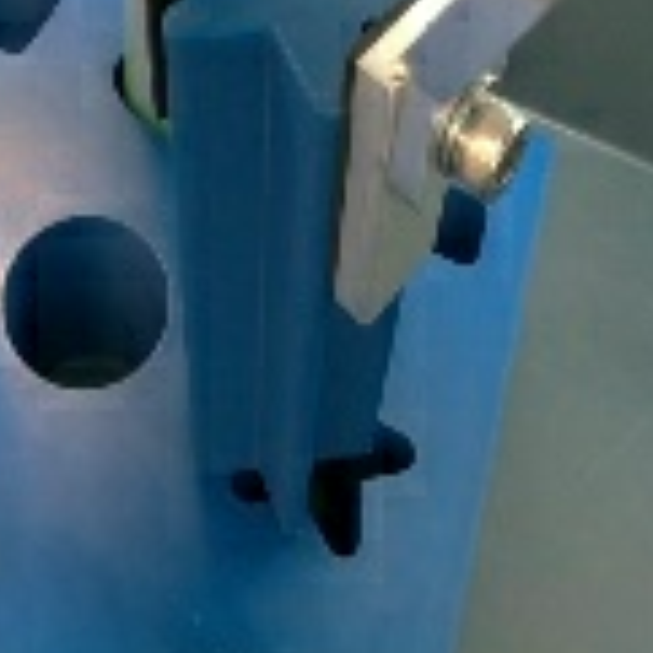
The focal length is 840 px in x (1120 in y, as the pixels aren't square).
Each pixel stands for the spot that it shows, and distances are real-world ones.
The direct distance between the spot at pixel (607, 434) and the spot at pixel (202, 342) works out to 17.7 cm.
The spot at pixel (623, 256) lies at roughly 33.1 cm from the camera.
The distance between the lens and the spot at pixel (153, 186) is 23.7 cm.
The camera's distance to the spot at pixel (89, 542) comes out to 18.6 cm.
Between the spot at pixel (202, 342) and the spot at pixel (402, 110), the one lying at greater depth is the spot at pixel (202, 342).
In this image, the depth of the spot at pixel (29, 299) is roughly 22.9 cm.
